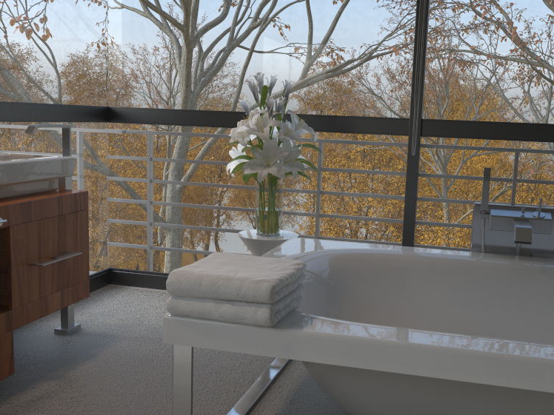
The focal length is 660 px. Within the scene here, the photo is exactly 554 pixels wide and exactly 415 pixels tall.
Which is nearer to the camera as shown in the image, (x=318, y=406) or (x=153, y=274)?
(x=318, y=406)

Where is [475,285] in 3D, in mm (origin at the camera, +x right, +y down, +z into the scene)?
(822, 323, 2678)

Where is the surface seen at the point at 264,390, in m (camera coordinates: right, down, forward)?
(-0.05, 0.72, 2.56)

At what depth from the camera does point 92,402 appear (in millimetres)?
2445

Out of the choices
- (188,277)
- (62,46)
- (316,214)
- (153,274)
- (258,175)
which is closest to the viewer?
(188,277)

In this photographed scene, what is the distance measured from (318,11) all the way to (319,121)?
2.31 meters

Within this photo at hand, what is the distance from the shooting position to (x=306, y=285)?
257cm

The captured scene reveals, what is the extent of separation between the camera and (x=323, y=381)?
2.11 m

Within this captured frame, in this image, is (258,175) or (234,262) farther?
(258,175)

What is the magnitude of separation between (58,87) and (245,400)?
541 inches

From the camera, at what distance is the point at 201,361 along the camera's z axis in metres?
2.86

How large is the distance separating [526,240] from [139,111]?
2.35 metres

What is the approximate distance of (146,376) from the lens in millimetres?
2692

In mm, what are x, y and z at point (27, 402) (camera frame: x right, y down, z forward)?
(-905, 709, 2437)

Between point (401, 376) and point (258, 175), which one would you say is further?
point (258, 175)

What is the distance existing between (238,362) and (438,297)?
0.90 m

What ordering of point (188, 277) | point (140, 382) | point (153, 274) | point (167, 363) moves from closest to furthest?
point (188, 277) < point (140, 382) < point (167, 363) < point (153, 274)

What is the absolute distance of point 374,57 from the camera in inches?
628

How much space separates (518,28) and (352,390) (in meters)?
3.85

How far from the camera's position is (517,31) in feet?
16.0

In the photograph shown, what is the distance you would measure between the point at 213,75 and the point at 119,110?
44.8 ft

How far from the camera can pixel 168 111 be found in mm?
3855

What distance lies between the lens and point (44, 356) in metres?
2.88
